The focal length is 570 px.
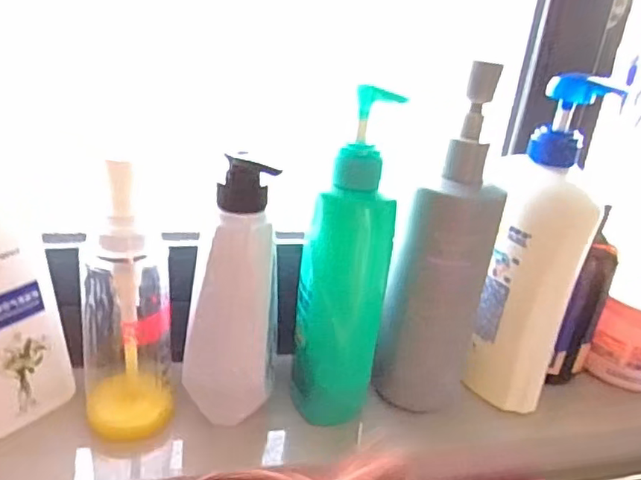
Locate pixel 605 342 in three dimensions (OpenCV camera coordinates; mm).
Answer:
(263, 95, 525)

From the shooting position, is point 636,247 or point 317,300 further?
point 636,247

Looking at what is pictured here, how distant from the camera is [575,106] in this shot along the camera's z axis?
0.41 m

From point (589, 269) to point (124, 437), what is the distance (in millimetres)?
396

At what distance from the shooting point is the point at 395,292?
0.45m

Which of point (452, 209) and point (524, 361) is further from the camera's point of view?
point (524, 361)

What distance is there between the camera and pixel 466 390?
1.541ft

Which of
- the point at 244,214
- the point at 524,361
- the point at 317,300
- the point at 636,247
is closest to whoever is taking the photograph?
the point at 244,214

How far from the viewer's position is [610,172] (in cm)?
133.8

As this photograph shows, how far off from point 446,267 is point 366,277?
0.241 ft

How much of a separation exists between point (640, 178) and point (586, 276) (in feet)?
3.06

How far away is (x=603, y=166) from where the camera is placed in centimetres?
135.5

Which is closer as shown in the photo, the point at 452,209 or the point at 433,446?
the point at 452,209

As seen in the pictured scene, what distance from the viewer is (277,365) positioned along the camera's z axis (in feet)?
1.51

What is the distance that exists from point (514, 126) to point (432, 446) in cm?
28.3

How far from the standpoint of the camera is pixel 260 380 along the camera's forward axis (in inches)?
15.88

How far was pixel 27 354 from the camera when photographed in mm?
384

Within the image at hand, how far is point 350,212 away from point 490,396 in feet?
0.69

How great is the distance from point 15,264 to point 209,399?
156mm

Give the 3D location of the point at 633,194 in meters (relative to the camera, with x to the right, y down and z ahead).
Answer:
(0.703, -0.103, 1.277)

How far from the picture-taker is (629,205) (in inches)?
50.48

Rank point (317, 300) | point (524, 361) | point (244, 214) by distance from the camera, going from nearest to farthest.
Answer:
point (244, 214), point (317, 300), point (524, 361)

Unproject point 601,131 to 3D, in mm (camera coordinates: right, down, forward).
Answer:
(672, -259, 1358)
